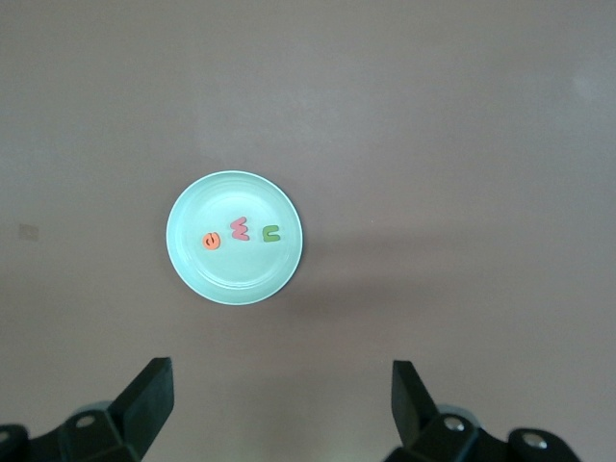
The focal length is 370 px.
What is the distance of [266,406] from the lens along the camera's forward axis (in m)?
0.604

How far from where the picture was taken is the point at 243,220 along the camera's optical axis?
21.88 inches

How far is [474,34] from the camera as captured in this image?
513mm

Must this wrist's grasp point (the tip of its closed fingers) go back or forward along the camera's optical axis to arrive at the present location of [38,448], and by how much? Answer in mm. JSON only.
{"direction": "back", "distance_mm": 63}

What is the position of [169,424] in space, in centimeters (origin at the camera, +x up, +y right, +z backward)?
(-32.0, -23.4, -61.4)

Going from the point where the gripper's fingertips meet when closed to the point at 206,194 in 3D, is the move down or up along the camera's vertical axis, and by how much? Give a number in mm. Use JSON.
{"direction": "up", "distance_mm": 115}

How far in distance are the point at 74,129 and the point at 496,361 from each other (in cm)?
73.2

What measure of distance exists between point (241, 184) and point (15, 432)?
0.458 meters

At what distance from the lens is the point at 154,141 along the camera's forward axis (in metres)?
0.544

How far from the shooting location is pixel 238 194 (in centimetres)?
55.0

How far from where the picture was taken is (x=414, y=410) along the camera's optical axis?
0.116 m

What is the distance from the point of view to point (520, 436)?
0.321 ft

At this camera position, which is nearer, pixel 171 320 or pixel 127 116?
pixel 127 116

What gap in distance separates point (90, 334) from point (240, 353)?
24.2 cm

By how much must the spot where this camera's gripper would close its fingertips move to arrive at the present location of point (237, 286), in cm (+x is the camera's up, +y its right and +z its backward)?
(-2.2, -10.1, -40.3)

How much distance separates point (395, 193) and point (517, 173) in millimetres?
180

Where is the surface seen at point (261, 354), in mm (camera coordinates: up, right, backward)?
(-194, -78, -591)

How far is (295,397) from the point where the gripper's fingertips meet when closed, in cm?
48.2

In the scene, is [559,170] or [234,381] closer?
[559,170]

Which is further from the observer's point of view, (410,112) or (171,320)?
(171,320)

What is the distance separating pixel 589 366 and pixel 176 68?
0.769 m

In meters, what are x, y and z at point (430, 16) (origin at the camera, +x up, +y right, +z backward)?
(0.299, 0.166, -0.511)

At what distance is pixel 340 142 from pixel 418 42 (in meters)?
0.174

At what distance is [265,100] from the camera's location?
53.3 centimetres

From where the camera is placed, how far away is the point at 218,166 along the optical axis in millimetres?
549
